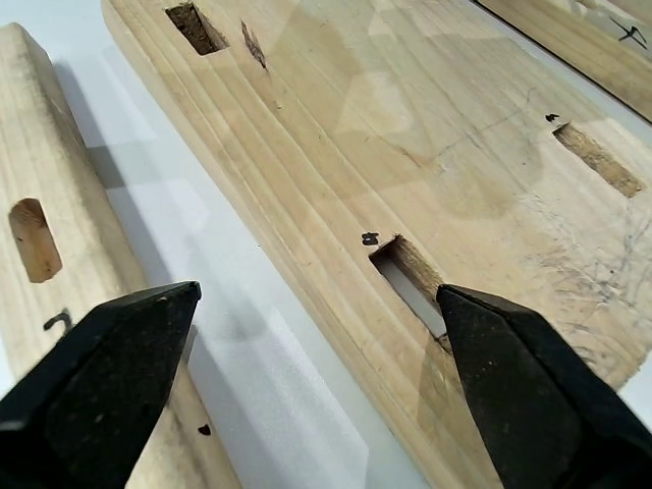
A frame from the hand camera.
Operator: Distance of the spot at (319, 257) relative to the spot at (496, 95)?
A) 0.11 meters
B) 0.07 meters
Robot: A)
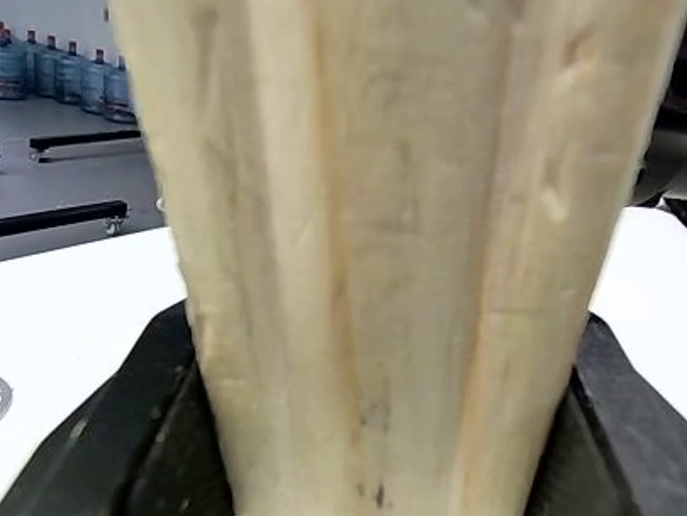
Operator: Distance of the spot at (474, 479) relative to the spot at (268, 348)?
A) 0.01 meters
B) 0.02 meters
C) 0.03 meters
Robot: C)
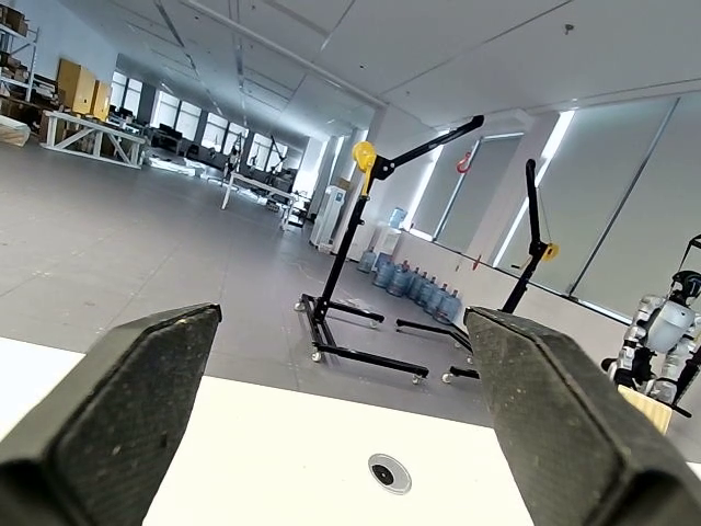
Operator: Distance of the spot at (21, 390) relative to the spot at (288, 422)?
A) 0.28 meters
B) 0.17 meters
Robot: A)
